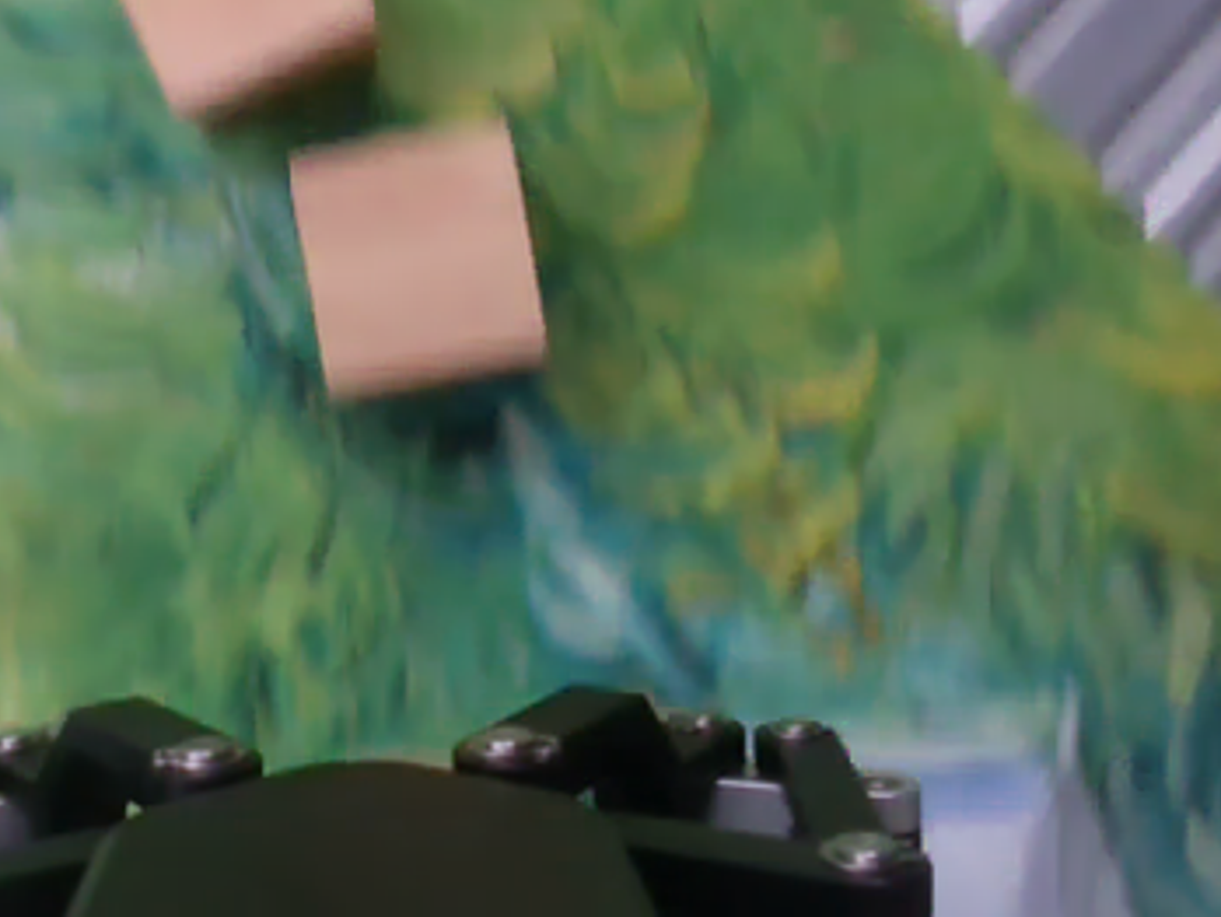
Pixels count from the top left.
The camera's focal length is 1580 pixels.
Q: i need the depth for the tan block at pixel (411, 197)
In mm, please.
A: 417 millimeters
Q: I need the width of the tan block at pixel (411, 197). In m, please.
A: 0.059 meters
